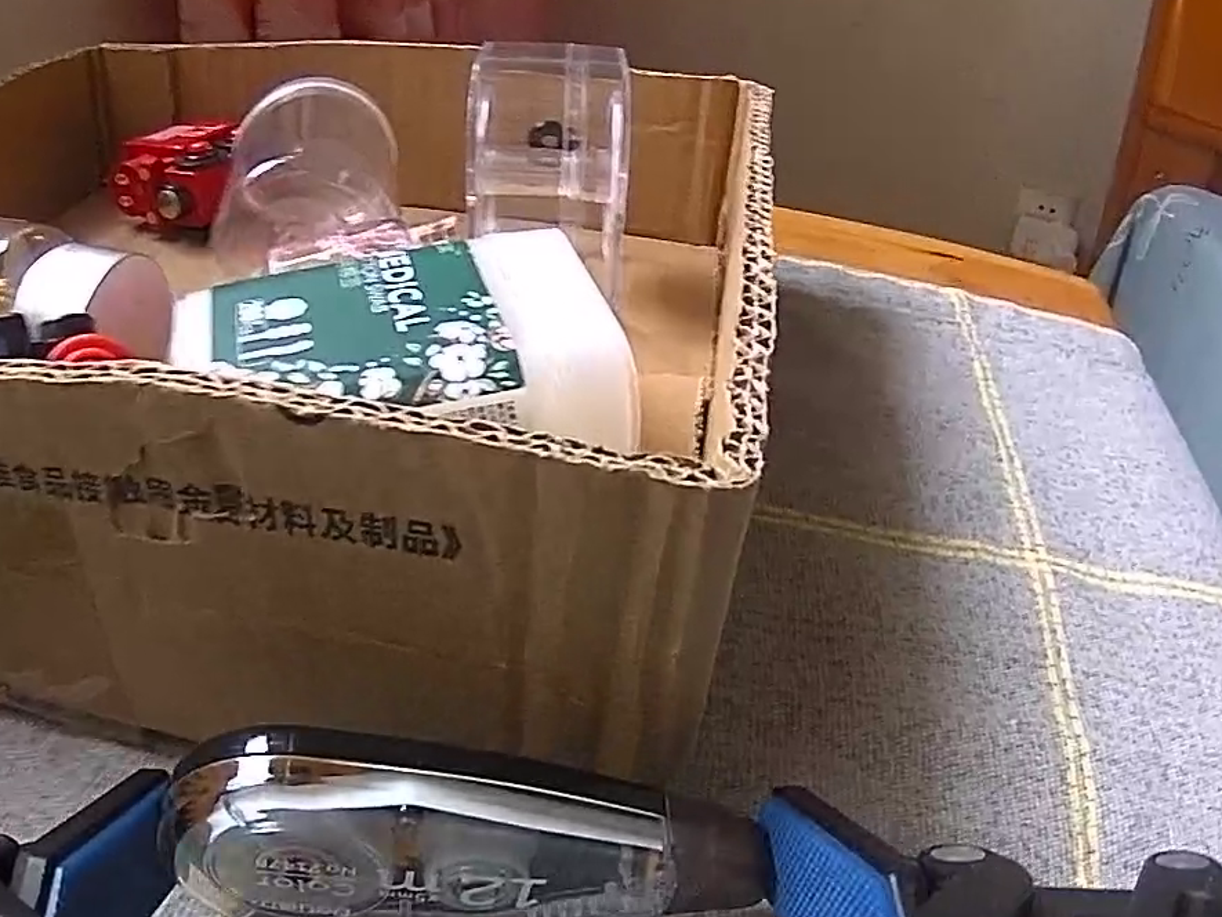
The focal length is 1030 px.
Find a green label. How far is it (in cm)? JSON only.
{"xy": [405, 326], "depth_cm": 18.5}
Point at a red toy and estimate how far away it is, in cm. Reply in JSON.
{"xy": [166, 182], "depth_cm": 31.2}
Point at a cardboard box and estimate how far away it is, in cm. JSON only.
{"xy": [166, 550], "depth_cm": 14.5}
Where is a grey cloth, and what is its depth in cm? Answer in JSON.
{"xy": [994, 612], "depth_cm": 21.5}
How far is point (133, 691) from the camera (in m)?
0.170
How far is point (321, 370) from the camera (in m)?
0.176
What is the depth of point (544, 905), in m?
0.121
